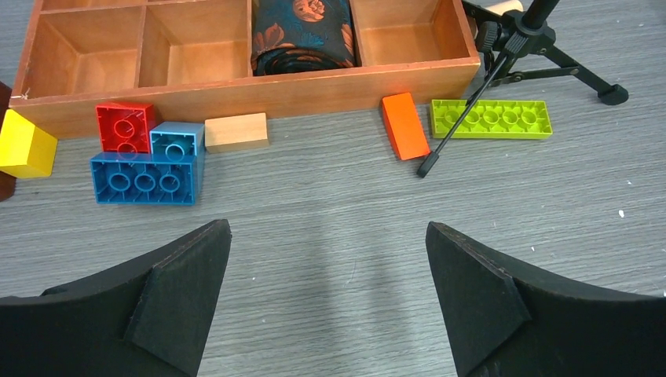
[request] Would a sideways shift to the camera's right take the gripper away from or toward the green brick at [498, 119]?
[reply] toward
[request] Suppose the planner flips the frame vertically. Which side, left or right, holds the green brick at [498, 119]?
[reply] right
